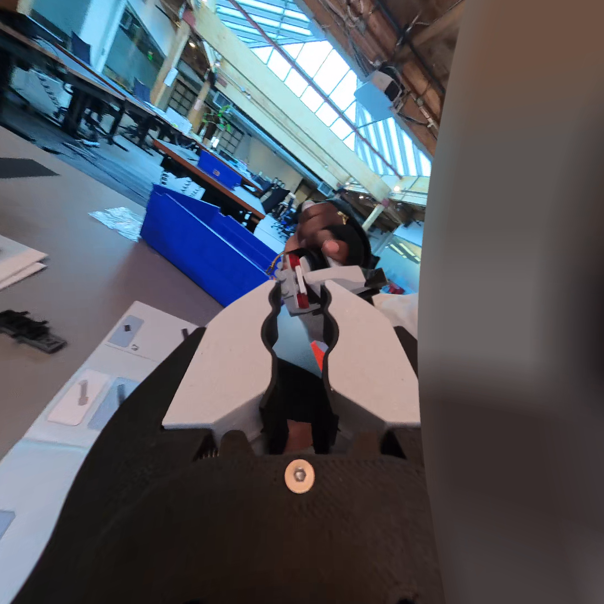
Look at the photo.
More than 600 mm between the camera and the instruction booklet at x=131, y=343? No
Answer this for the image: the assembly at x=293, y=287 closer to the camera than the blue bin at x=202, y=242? Yes
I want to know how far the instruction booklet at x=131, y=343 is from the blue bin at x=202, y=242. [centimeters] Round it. About 22 cm
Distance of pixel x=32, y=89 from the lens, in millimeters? About 3239 mm
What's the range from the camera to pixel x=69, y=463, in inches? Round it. About 6 in
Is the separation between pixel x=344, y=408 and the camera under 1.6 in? No
